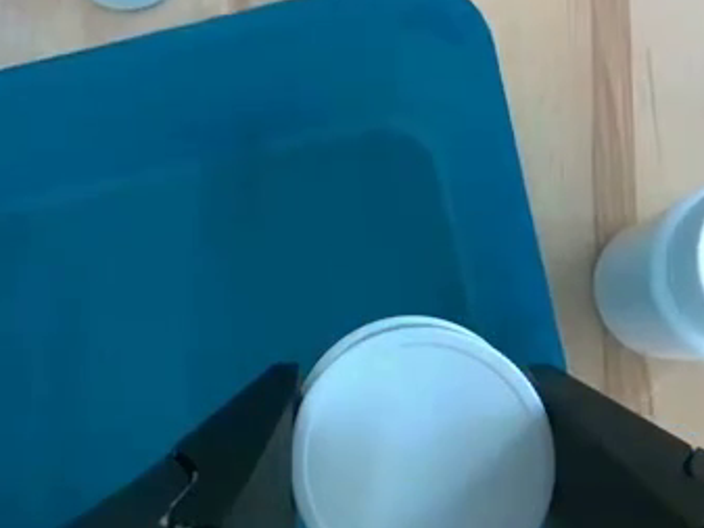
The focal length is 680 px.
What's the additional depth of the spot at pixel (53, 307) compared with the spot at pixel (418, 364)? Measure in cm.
11.9 cm
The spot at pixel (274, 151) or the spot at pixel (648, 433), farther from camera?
The spot at pixel (274, 151)
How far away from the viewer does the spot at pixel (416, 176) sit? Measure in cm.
20.4 cm
